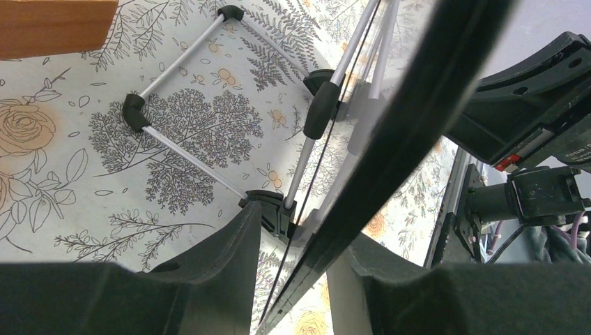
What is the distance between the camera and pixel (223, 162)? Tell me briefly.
Its depth is about 9.1 inches.
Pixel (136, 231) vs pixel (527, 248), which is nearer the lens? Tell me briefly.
Pixel (136, 231) is closer to the camera.
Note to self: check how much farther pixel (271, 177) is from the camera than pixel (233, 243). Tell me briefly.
It's 6.6 inches farther away.
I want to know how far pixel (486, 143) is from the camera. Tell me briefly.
It's 10.0 inches away.
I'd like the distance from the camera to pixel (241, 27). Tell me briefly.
About 11.1 inches.
